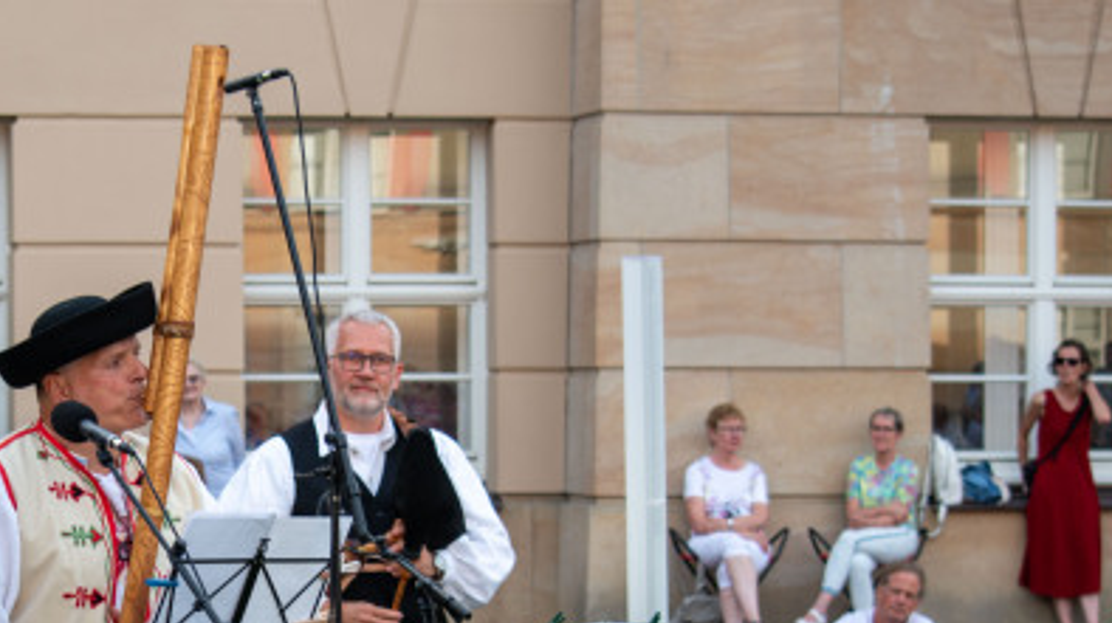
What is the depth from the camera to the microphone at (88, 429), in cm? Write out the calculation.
Edge pixels: (53, 409), (137, 458)
Actual span across the view ≈ 21.2 cm
Apparent span = √((137 − 53)² + (458 − 409)²) = 97 px
Focal length ≈ 5020 px
Distance from the camera = focal length × actual span ÷ apparent span = 5020 × 21.2 ÷ 97 = 1097.2 cm
